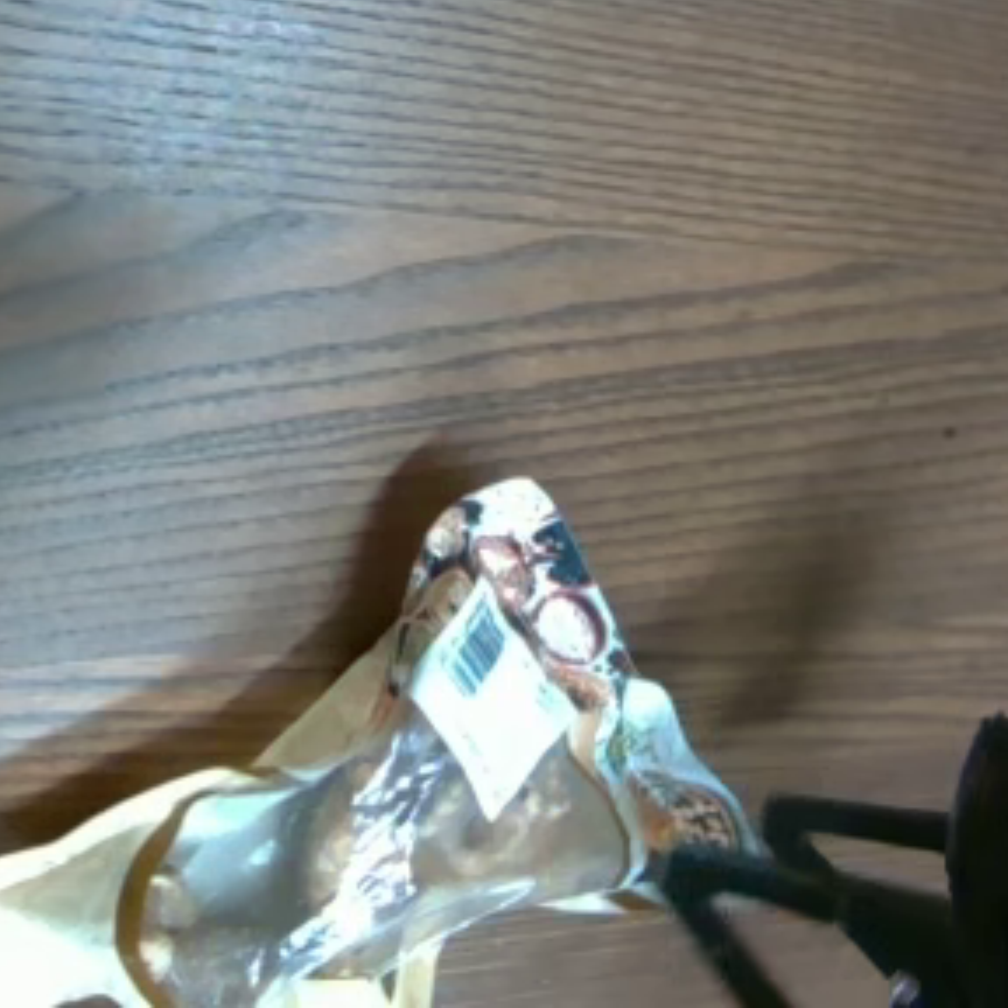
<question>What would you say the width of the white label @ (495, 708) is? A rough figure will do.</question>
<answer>0.03 m</answer>
